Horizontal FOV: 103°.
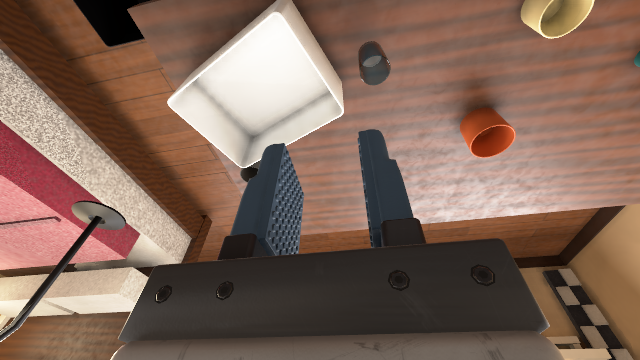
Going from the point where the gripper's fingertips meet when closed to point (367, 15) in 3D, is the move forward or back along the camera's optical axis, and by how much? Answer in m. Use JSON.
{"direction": "forward", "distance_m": 0.389}

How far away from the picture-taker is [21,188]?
109.2cm

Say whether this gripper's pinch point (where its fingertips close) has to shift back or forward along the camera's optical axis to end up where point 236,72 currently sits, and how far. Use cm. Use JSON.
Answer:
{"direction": "forward", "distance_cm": 47.3}

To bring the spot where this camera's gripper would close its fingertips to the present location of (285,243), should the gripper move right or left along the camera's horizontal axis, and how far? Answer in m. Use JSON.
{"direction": "left", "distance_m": 0.018}

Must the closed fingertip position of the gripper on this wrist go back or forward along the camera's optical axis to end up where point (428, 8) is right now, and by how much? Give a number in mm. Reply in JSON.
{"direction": "forward", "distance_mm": 378}

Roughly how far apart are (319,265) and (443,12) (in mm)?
621

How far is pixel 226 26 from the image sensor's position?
540 millimetres

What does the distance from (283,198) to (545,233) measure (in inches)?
123.70

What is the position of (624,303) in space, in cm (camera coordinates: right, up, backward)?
(239.1, -97.0, -202.9)

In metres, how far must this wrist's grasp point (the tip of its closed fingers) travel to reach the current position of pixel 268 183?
0.039

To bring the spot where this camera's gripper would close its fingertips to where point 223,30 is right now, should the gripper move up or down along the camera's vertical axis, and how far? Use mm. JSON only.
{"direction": "up", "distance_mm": 309}

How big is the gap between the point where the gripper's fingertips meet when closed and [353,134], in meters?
0.612

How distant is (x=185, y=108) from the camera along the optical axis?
22.15 inches

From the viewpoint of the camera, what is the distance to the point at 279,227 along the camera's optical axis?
0.323 feet

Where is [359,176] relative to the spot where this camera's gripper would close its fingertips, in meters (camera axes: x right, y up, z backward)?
(0.124, 0.005, -0.709)

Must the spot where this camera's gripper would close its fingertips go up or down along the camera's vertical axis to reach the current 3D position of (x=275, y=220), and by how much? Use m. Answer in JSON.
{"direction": "down", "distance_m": 0.022}

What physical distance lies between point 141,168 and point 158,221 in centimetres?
38.0

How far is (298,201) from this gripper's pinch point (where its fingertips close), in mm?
23

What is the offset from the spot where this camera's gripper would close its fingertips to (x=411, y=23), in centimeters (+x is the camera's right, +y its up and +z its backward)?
(18.3, 31.3, -39.7)

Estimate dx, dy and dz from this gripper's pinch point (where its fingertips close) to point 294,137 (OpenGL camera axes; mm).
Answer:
(-62, 90, -458)
